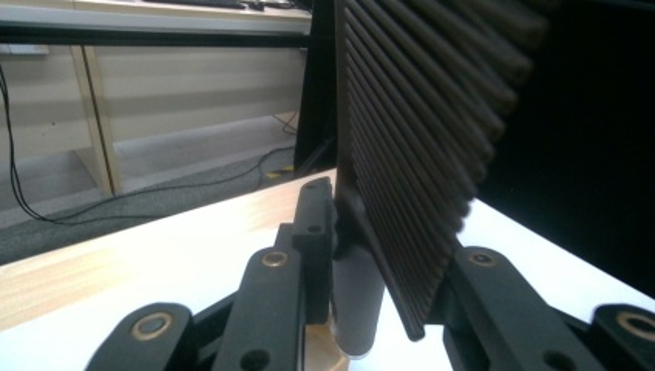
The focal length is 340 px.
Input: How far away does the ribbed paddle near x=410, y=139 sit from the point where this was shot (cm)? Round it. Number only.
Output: 6
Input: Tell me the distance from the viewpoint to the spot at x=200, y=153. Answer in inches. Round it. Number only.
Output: 67
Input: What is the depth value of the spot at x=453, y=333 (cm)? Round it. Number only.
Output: 7
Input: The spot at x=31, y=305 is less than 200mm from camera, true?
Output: No.
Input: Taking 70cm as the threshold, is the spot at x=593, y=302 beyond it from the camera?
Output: No.
